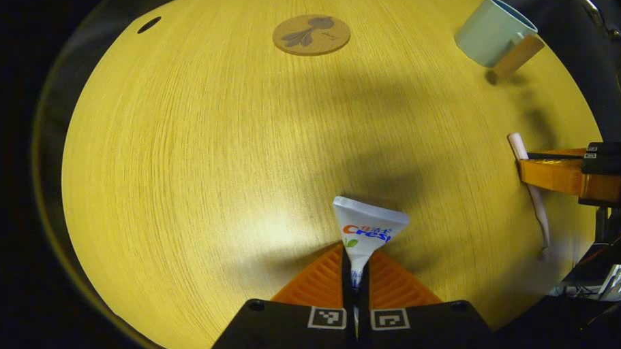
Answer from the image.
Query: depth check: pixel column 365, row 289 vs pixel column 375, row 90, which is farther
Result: Farther: pixel column 375, row 90
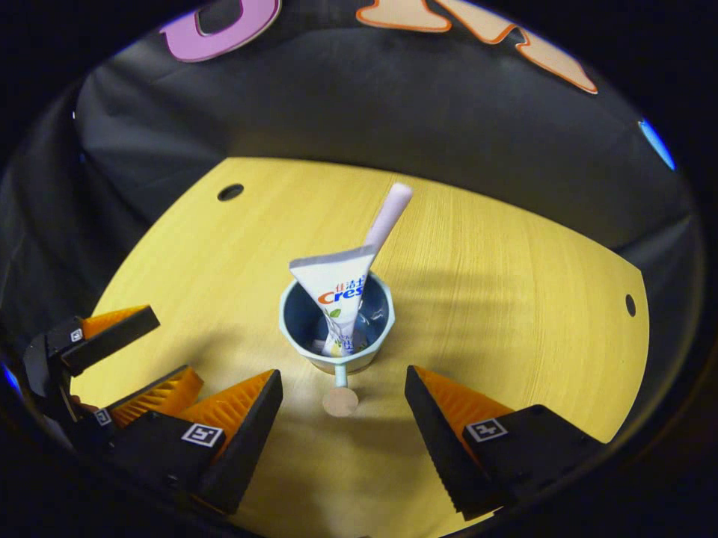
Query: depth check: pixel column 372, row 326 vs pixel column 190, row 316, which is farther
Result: Farther: pixel column 190, row 316
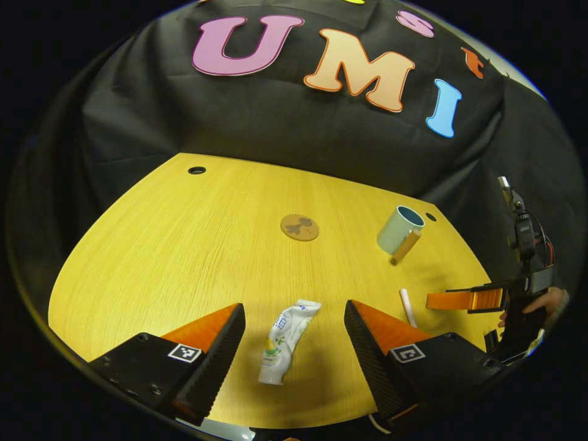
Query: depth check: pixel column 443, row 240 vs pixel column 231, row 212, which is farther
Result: Farther: pixel column 443, row 240
